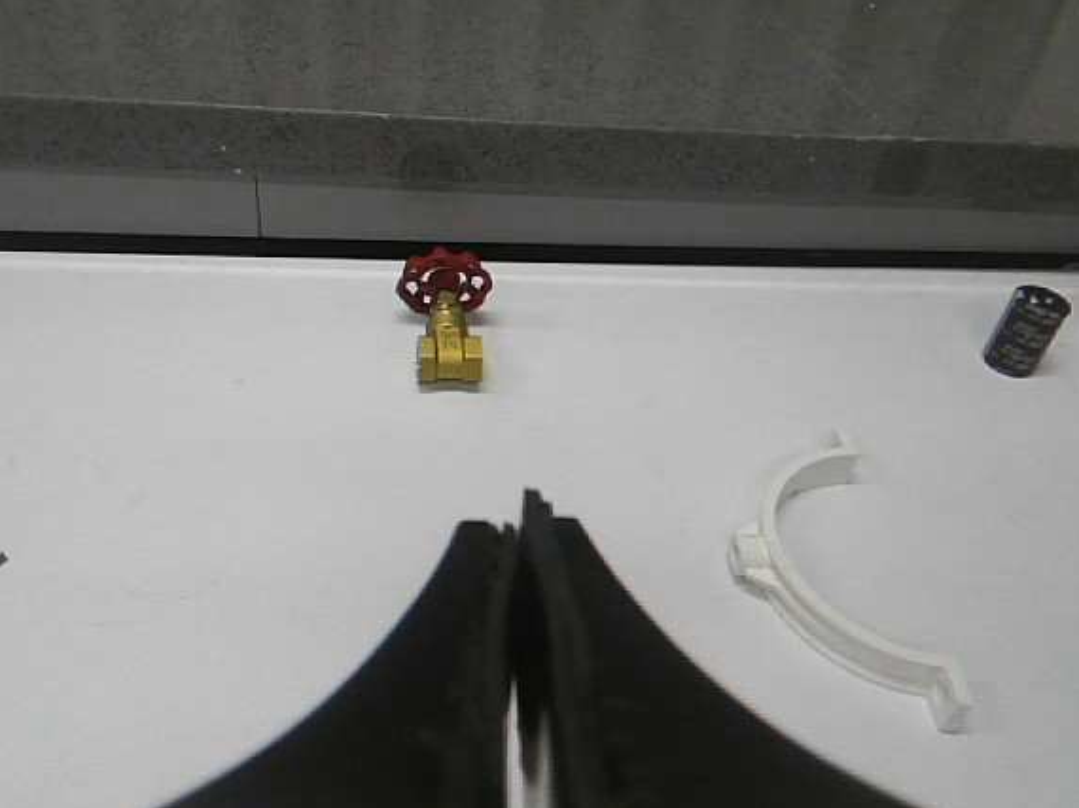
The small black cylinder: how wide? (in cm)
2.8 centimeters.
Actual length of the small black cylinder, please. (in cm)
5.3 centimeters.
Quick one: depth of the small black cylinder? (in cm)
51.8 centimeters.
